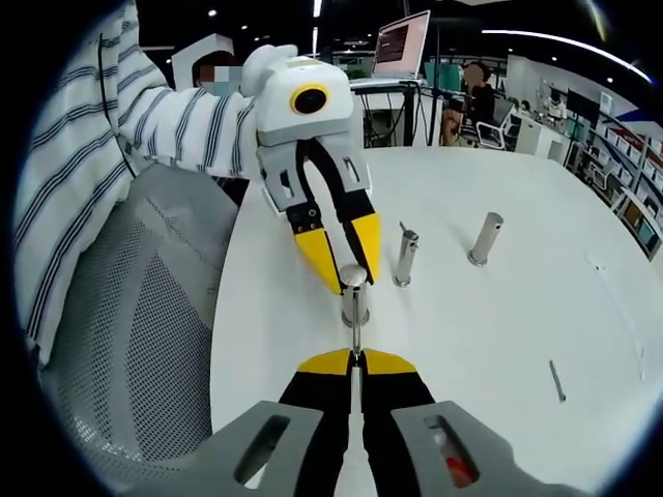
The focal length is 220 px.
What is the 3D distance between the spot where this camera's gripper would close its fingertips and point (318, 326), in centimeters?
7.3

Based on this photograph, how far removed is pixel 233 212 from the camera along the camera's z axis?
0.340m

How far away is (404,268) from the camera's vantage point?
20.1cm

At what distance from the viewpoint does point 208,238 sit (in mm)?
278

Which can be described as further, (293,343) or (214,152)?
(214,152)

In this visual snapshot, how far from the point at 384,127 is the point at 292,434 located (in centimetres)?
287.8

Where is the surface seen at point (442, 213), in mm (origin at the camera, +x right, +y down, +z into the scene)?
(143, -60, 299)

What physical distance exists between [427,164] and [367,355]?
1.426 ft

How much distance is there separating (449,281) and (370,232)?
12.1cm

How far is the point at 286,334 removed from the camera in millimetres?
188

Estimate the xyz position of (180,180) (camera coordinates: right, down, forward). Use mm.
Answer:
(-249, -112, 251)

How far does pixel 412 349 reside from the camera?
171 millimetres

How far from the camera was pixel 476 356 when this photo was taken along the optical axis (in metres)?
0.156

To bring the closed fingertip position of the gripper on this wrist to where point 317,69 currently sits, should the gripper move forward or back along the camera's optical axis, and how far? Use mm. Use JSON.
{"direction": "back", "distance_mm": 20}

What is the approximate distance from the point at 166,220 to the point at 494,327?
0.404 meters

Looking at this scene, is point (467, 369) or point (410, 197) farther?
point (410, 197)

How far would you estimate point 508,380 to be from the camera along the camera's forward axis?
0.133m

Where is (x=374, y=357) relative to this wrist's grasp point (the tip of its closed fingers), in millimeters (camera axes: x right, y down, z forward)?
(11, -10, -24)

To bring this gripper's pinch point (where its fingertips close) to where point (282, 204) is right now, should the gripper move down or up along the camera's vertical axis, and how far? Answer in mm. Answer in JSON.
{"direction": "up", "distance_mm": 97}

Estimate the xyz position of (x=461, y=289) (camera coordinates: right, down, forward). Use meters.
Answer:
(0.122, 0.037, 0.208)

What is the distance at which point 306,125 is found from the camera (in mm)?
144

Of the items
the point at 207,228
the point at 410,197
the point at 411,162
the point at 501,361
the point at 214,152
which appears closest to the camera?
the point at 501,361

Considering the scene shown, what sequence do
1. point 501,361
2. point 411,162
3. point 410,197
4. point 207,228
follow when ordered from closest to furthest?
1. point 501,361
2. point 207,228
3. point 410,197
4. point 411,162

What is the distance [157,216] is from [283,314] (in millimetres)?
212

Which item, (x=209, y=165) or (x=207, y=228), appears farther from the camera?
(x=207, y=228)

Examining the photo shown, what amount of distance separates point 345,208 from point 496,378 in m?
0.196

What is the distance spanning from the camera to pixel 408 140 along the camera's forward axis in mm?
737
